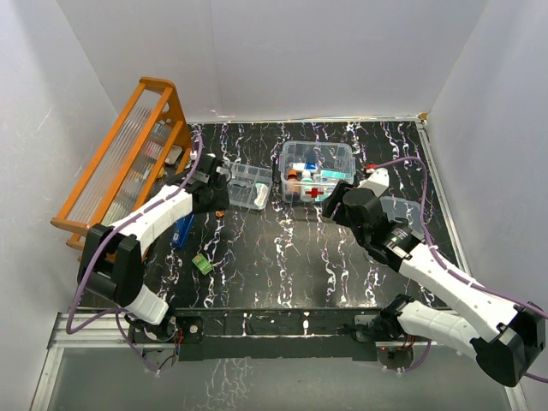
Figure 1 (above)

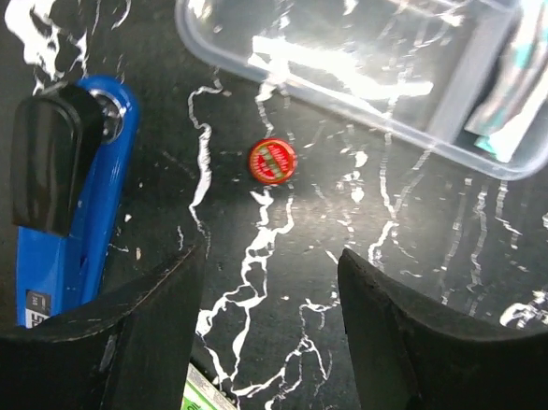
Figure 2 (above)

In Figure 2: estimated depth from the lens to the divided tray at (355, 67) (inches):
7.9
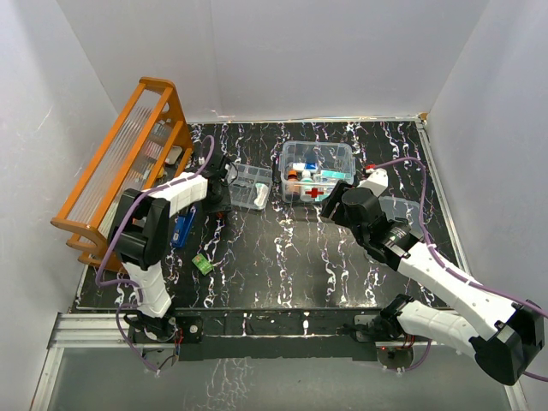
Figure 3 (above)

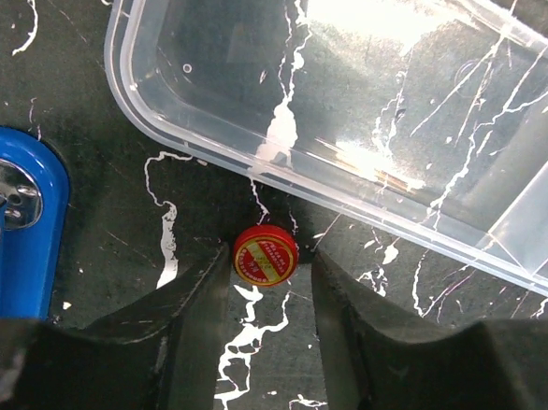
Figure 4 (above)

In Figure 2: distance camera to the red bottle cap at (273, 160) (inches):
8.1
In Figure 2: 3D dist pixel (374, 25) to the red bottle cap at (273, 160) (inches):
3.5
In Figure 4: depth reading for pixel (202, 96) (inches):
4.8
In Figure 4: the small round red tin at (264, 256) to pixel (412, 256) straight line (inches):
2.5
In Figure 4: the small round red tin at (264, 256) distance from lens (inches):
5.5
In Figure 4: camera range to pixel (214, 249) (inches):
5.5
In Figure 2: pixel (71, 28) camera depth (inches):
7.4
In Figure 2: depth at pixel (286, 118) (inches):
8.1
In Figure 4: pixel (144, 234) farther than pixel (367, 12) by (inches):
1.4
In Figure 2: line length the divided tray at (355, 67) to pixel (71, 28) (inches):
5.9
